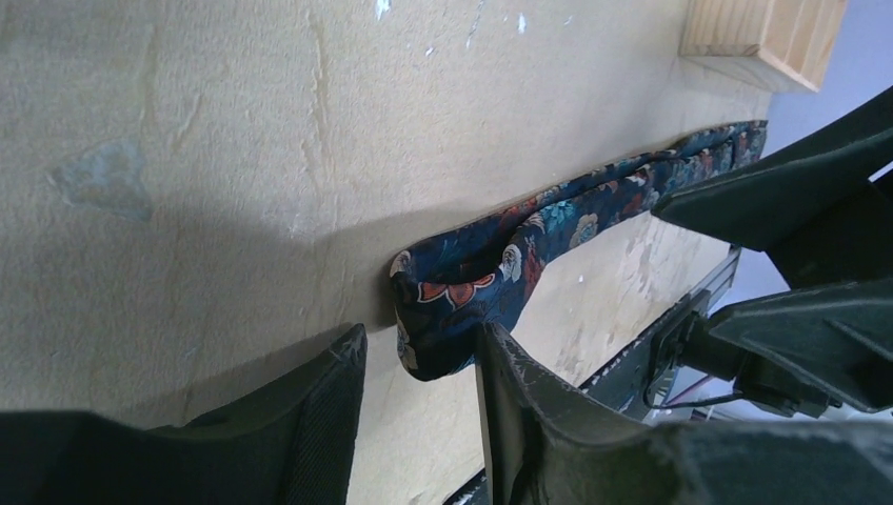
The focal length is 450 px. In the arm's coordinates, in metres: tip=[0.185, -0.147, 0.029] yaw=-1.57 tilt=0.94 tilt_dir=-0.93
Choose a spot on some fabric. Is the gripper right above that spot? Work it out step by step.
Fabric: at (562, 218)
Going straight down, the gripper lands at: (429, 333)
Error right in the image ~ 0.100 m
Error up in the image ~ 0.020 m
Image right, in the arm's axes = (cos(yaw), sin(yaw)) = (cos(-1.57), sin(-1.57)) = (0.001, -1.000)
Image up, in the arm's axes = (-sin(yaw), cos(yaw)) = (1.000, 0.001)
Move = error right * image right + error up * image up = 0.100 * (0.001, -1.000) + 0.020 * (1.000, 0.001) = (0.020, -0.100) m
Target = tip + move = (0.185, -0.147) + (0.020, -0.100) = (0.205, -0.247) m
Length of the move = sqrt(0.020**2 + (-0.100)**2) = 0.102 m
Lined up (within 0.02 m)? 0.102 >= 0.02, so no
